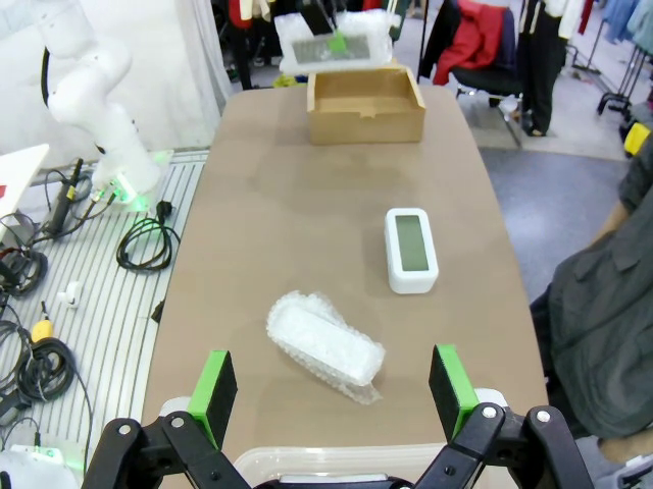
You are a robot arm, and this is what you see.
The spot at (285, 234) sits 0.646 metres from the camera.
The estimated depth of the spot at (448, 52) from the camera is 1.973 metres.
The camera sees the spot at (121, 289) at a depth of 0.749 metres.
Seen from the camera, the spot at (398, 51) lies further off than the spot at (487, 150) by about 0.760 metres.
